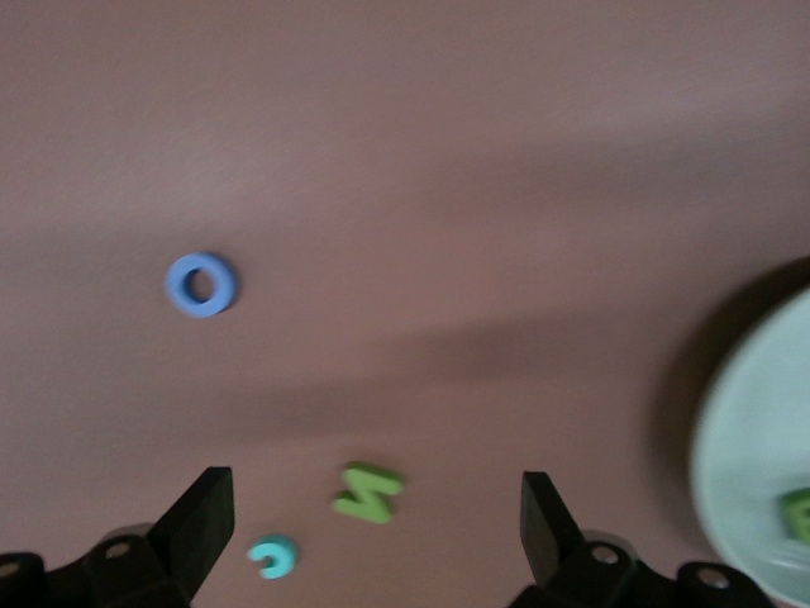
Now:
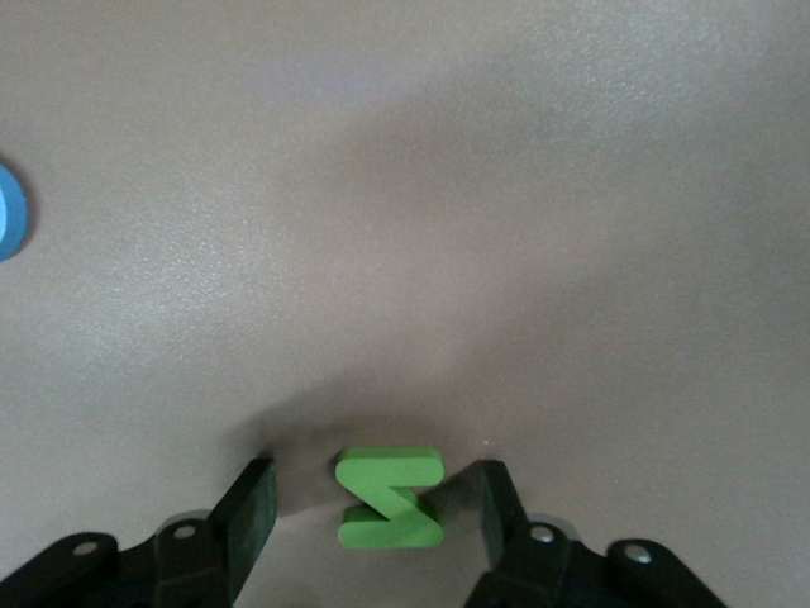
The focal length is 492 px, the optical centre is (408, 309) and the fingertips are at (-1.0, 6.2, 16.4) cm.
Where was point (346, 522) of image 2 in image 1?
[337, 498]
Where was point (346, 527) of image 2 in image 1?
[338, 500]
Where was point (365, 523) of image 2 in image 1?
[350, 501]
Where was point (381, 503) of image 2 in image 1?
[362, 495]
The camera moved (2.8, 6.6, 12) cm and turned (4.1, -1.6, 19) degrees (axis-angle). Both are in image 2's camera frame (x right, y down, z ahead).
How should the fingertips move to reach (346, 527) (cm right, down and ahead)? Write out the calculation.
In image 1: (338, 500)
Lens distortion: small
Corrected for the turn = (338, 500) rotated by (-4.1, 1.6, -19) degrees = (423, 551)
Parallax in x = 423 - 346 = 77 px
Pixels from centre = 423 - 408 = 15 px
Depth = (focal length * move right - pixels from centre * move ahead) / parallax = (492 * 2.8 - 15 * 12) / 77 = (1377.6 - 180) / 77 = 1197.6 / 77 = 15.6 cm
Right of the camera = (x - centre x) * depth / focal length = (346 - 408) * 15.6 / 492 = -2.0 cm
Down from the camera = (y - centre y) * depth / focal length = (527 - 309) * 15.6 / 492 = 6.9 cm
From the fingertips = (right, down, depth) - fingertips = (-2.0, 6.9, 15.6) - (-1.0, 6.2, 16.4) = (-1.0, 0.7, -0.8) cm
If I closed now, would that point be between the fingertips? yes
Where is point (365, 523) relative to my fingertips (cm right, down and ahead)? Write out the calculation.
In image 1: (350, 501)
Lens distortion: small
Corrected for the turn = (350, 501) rotated by (-4.1, 1.6, -19) degrees = (436, 549)
Parallax in x = 436 - 365 = 71 px
Pixels from centre = 436 - 408 = 28 px
Depth = (focal length * move right - pixels from centre * move ahead) / parallax = (492 * 2.8 - 28 * 12) / 71 = (1377.6 - 336) / 71 = 1041.6 / 71 = 14.7 cm
Right of the camera = (x - centre x) * depth / focal length = (365 - 408) * 14.7 / 492 = -1.3 cm
Down from the camera = (y - centre y) * depth / focal length = (523 - 309) * 14.7 / 492 = 6.4 cm
From the fingertips = (right, down, depth) - fingertips = (-1.3, 6.4, 14.7) - (-1.0, 6.2, 16.4) = (-0.3, 0.2, -1.7) cm
If I closed now, would that point be between the fingertips? yes
